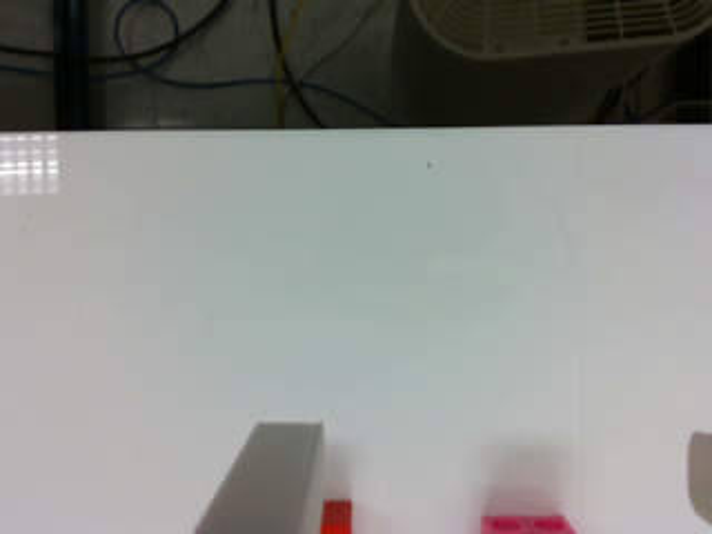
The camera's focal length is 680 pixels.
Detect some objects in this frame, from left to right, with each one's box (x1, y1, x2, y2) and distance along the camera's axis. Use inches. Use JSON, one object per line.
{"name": "black cable", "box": [0, 0, 229, 65], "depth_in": 49.8}
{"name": "beige plastic bin", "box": [380, 0, 712, 125], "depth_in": 33.3}

